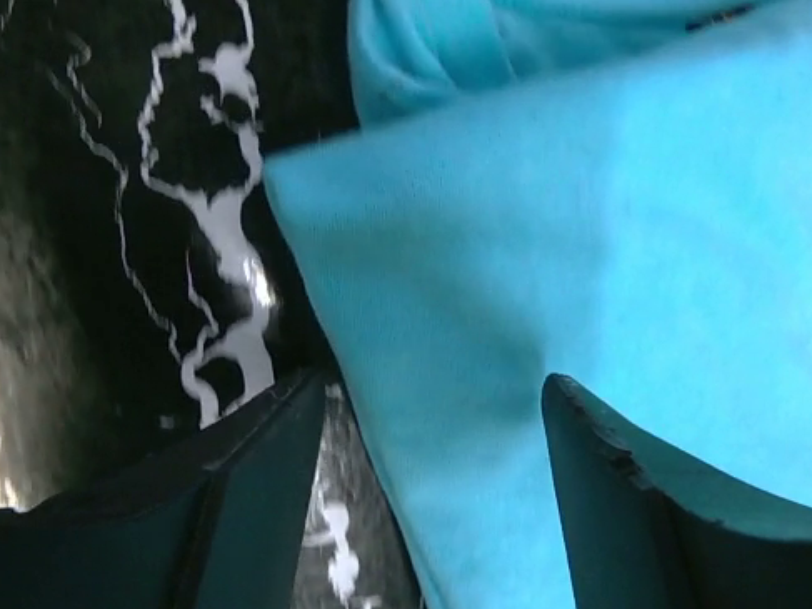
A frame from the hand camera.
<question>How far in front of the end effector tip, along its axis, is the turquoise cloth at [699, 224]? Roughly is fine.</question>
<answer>Still 4 cm.</answer>
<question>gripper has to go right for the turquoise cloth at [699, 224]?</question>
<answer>Yes.</answer>
